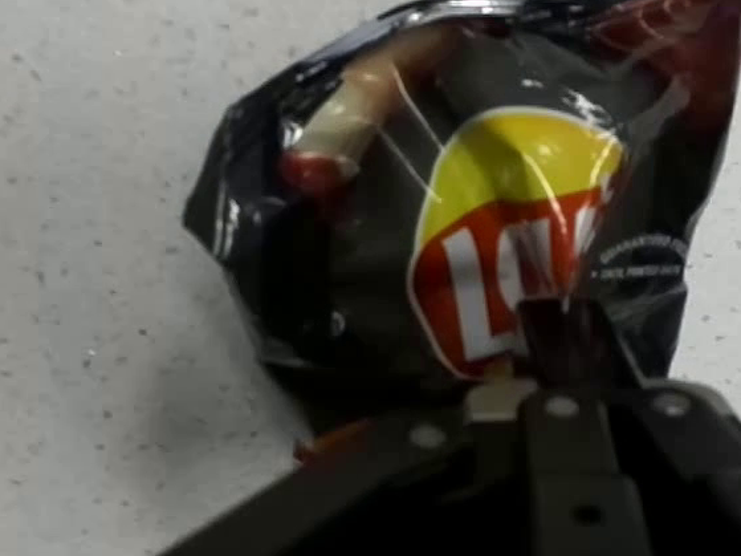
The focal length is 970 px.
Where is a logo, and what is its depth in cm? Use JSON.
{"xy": [528, 163], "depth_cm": 16.1}
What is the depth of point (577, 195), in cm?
16.2
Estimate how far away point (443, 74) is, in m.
0.17
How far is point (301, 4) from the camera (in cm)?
24.8
